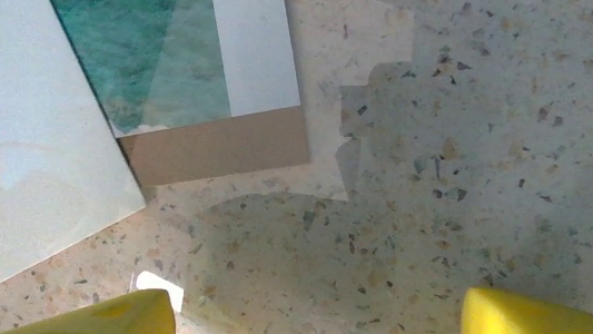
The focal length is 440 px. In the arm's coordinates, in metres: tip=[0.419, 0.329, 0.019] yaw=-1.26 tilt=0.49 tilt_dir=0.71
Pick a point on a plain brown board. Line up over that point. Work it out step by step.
Plain brown board: pixel (219, 149)
Where the gripper would land: (321, 300)
Offset right in the image ≈ -0.023 m
Offset up in the image ≈ 0.035 m
Image right, in the arm's axes = (cos(yaw), sin(yaw)) = (cos(-1.26), sin(-1.26)) = (0.306, -0.952)
Image up, in the arm's axes = (-sin(yaw), cos(yaw)) = (0.952, 0.306)
Move = offset right × image right + offset up × image up = -0.023 × (0.306, -0.952) + 0.035 × (0.952, 0.306) = (0.026, 0.033) m
Goal = tip + move = (0.419, 0.329) + (0.026, 0.033) = (0.445, 0.362) m
Distance to move = √(0.026² + 0.033²) = 0.042 m
Lined up before moving (within 0.02 m)? 0.042 ≥ 0.02, so no
